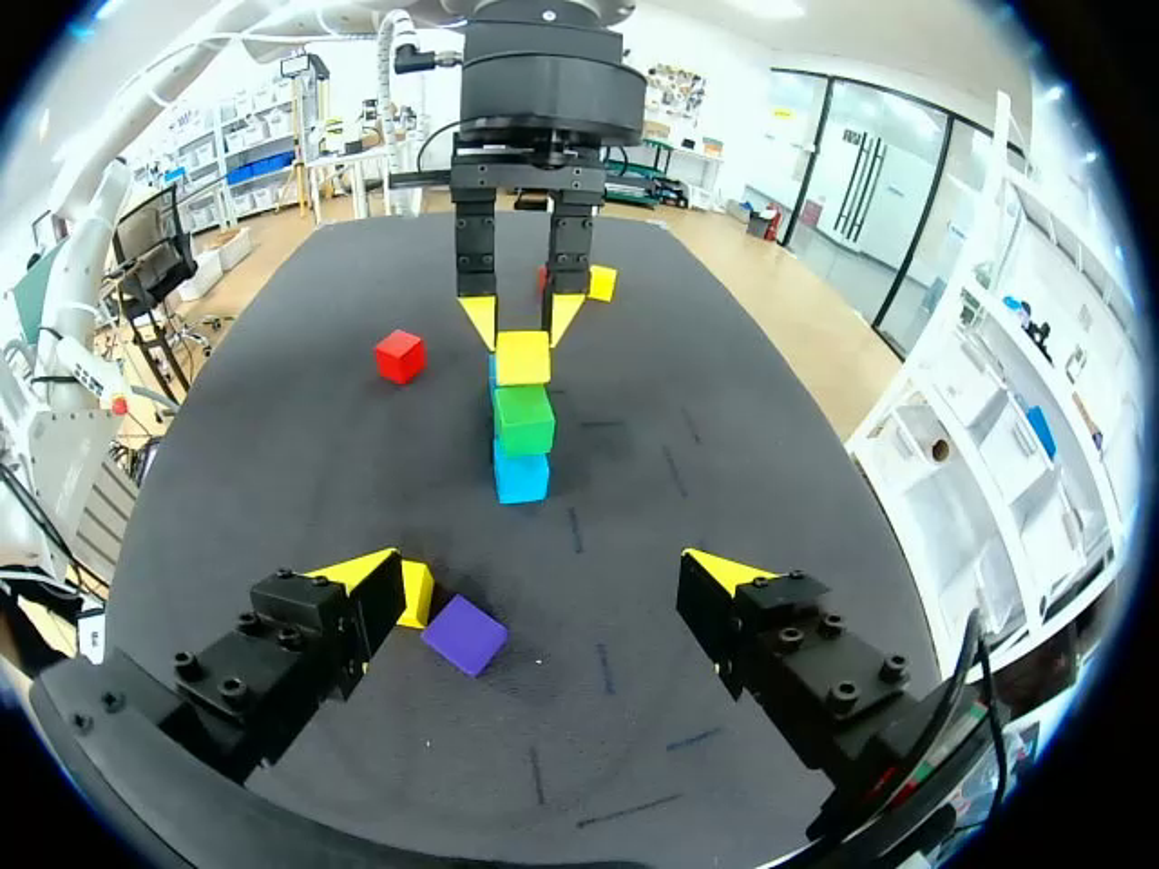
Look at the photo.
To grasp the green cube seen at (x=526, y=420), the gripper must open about 33 mm.
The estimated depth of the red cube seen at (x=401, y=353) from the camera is 283 mm.
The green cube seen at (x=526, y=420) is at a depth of 211 mm.
